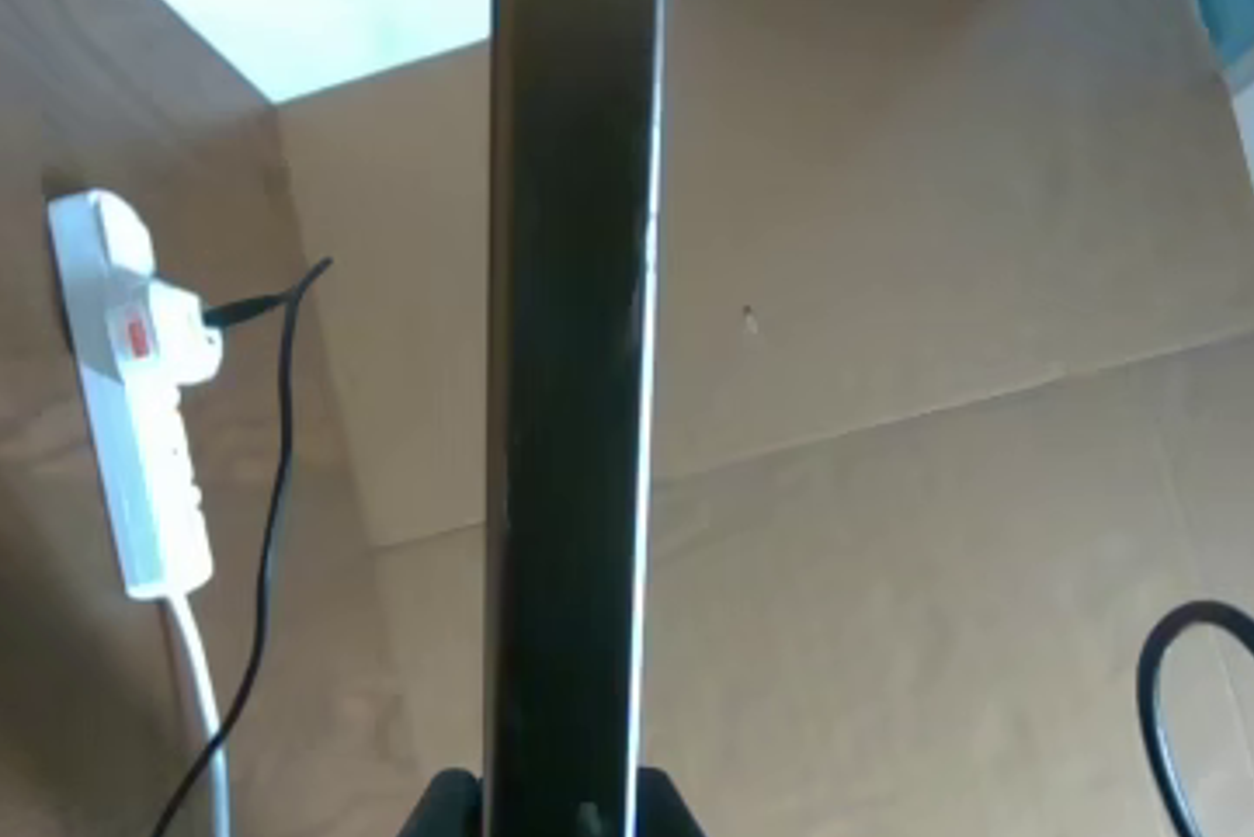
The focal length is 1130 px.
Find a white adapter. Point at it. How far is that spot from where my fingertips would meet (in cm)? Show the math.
Where the fingertips would meet: at (538, 831), depth ≈ 9.5 cm
White adapter: at (144, 345), depth ≈ 54.1 cm
Forward = object depth - fingertip depth = 54.1 - 9.5 = 44.6 cm
Right of the fingertips ≈ -19.4 cm
Down from the fingertips ≈ -7.5 cm
Straight-line distance = sqrt(forward^2 + right^2 + down^2) = sqrt(44.6^2 + (-19.4)^2 + (-7.5)^2) = 49.2 cm
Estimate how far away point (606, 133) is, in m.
0.067
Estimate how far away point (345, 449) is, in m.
0.978
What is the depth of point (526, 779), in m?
0.073
